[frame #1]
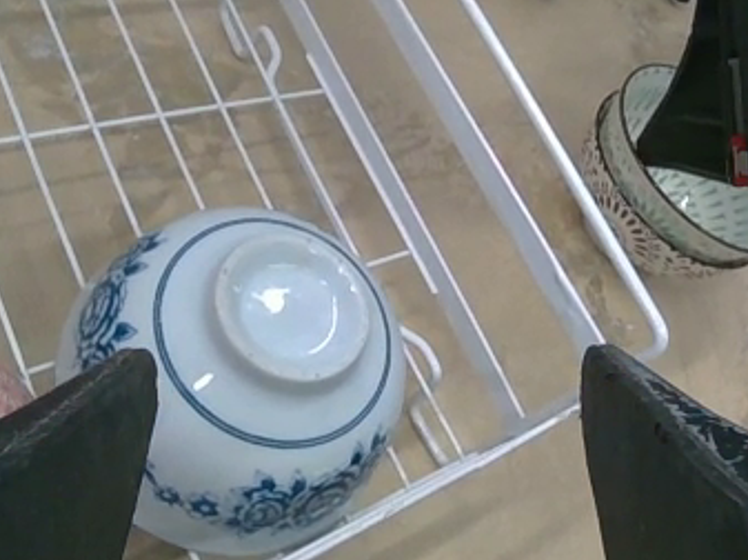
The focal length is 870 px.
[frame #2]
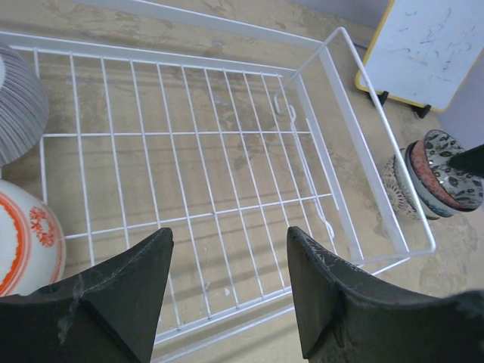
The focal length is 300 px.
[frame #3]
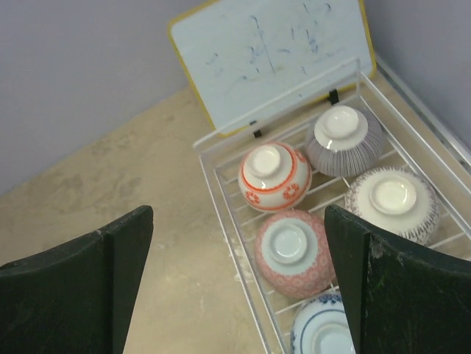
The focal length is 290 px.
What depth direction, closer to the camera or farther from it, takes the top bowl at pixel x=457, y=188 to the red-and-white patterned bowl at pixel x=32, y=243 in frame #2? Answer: Closer.
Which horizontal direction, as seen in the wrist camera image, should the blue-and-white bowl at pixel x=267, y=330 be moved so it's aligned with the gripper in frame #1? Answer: Right.
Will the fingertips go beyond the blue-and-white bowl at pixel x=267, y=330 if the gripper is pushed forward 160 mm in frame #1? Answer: Yes.
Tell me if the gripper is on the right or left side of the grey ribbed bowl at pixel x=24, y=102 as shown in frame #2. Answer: Right.
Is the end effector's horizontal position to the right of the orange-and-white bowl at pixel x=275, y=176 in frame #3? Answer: No.
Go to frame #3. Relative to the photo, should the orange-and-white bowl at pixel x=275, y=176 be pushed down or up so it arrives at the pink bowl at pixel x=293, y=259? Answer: Down.
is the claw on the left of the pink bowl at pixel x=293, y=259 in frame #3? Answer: Yes.
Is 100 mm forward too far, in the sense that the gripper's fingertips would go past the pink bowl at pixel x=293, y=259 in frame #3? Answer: Yes.
